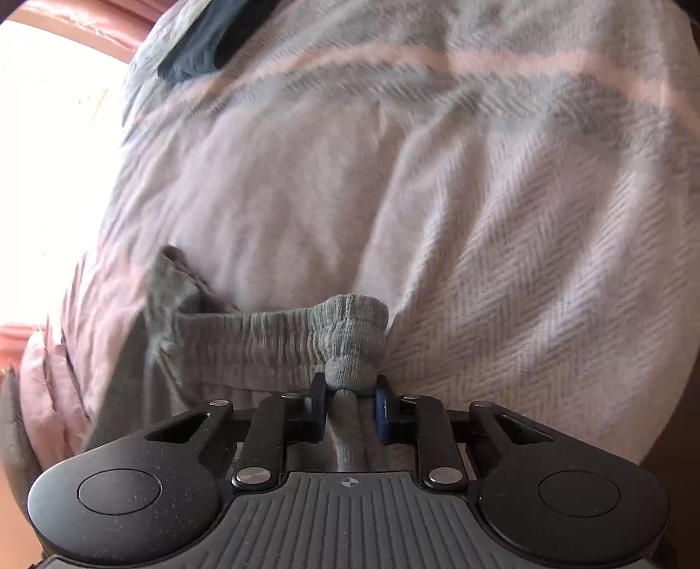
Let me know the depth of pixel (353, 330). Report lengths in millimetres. about 134 mm
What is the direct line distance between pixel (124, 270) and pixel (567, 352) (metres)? about 0.585 m
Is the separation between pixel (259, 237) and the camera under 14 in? yes
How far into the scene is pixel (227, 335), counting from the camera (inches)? about 6.9 in
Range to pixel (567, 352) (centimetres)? about 12.9 cm
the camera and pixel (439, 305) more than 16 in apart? no
